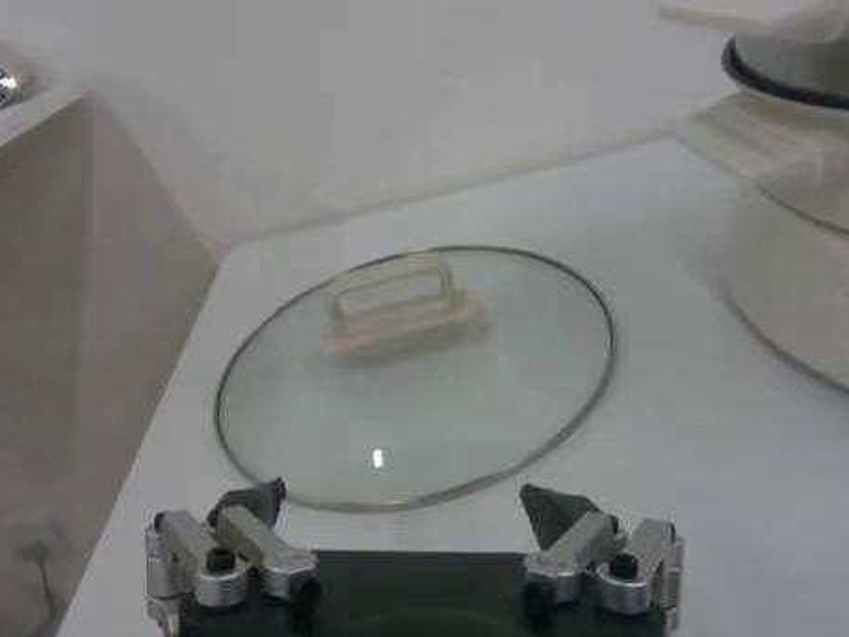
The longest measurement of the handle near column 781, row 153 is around 8.0 centimetres.
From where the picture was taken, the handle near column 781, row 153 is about 26.4 centimetres away.
